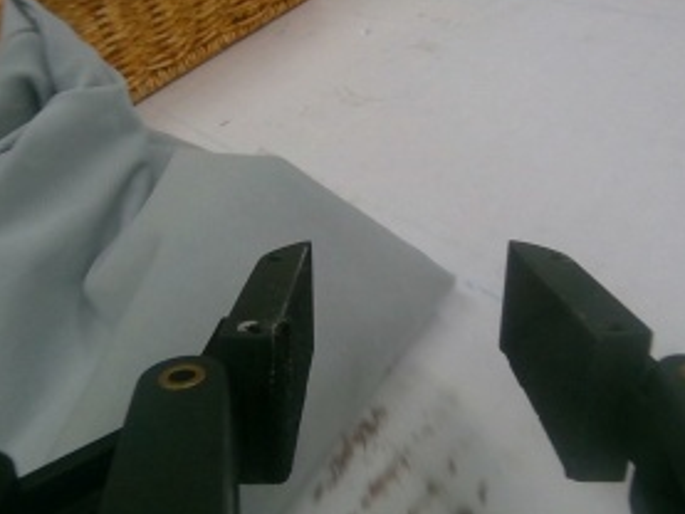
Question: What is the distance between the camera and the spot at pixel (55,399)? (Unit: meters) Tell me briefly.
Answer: The spot at pixel (55,399) lies at roughly 0.138 m from the camera.

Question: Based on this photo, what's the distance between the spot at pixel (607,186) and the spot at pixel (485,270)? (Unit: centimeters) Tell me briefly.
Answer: distance from the spot at pixel (607,186) to the spot at pixel (485,270) is roughly 5.5 cm

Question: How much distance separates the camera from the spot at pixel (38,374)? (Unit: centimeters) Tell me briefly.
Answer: The spot at pixel (38,374) is at a depth of 14.0 cm.

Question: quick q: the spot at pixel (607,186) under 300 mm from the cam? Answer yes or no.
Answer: yes

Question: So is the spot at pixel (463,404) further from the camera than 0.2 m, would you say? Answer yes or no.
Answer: no

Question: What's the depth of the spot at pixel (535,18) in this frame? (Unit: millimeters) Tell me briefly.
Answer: The spot at pixel (535,18) appears at a camera distance of 274 mm.

